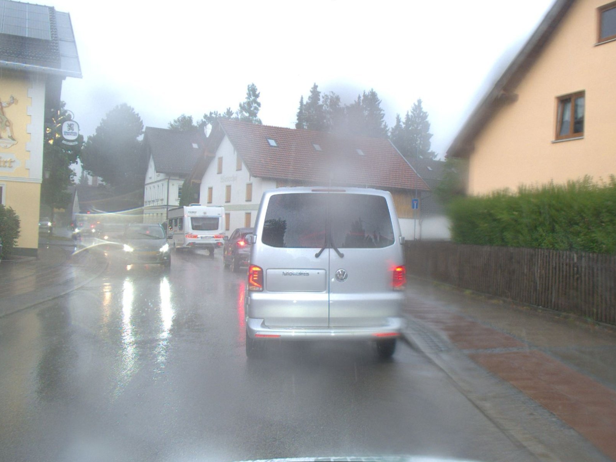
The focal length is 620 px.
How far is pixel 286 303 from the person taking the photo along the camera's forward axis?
6623mm

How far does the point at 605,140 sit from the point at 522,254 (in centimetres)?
586

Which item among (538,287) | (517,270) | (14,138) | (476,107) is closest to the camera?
(538,287)

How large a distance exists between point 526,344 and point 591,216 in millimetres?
3051

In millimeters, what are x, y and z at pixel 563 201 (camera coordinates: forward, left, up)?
(10802, -4500, 488)

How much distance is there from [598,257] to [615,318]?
3.03 ft

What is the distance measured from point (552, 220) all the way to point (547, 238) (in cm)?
34

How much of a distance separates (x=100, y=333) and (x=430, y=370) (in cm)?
505

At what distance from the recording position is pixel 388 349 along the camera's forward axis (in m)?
6.55

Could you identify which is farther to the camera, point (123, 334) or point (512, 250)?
point (512, 250)

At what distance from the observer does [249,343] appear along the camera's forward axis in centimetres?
649

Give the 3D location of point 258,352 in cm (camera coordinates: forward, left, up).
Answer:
(649, 52, -121)

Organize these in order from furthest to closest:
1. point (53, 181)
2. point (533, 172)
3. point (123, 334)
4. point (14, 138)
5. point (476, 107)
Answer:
1. point (53, 181)
2. point (14, 138)
3. point (476, 107)
4. point (533, 172)
5. point (123, 334)

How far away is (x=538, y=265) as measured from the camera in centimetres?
1129

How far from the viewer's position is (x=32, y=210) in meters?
24.0

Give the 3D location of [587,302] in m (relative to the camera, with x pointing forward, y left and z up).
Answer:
(9.72, -4.44, -1.07)

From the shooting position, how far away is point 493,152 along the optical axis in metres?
19.6

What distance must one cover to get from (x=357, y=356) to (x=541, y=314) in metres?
5.47

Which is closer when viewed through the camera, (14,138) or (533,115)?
(533,115)

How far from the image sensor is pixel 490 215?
13.7 meters

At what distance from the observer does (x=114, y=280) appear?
744 inches

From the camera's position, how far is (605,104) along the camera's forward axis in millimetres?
15772

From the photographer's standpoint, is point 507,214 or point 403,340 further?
point 507,214
